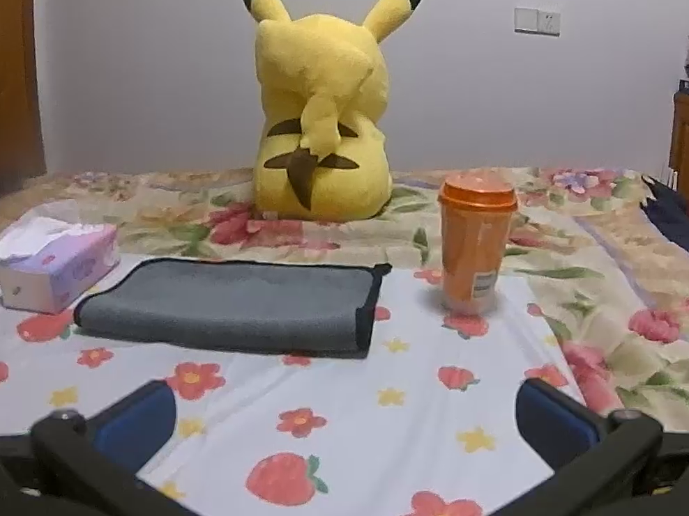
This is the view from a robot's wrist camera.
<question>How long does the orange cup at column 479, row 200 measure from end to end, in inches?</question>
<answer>Roughly 5.9 in</answer>
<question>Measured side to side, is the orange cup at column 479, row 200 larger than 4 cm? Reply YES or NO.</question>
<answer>YES</answer>
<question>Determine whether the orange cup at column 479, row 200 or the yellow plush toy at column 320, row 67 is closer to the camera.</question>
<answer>The orange cup</answer>
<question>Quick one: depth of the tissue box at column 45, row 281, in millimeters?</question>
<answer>Roughly 497 mm</answer>
